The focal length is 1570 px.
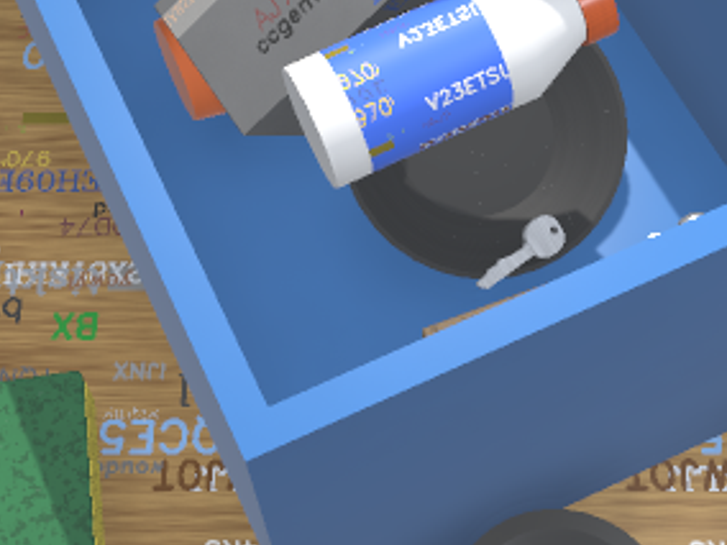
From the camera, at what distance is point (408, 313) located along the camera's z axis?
751 millimetres

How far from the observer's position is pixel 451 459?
22.80 inches

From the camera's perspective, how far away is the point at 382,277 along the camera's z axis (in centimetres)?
76.0

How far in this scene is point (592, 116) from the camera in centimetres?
76.6

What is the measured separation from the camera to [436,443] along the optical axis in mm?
557

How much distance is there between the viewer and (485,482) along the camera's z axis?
62.2 cm

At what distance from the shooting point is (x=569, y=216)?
761 mm

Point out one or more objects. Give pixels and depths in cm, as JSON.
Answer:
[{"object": "key", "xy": [531, 246], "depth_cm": 74.5}]
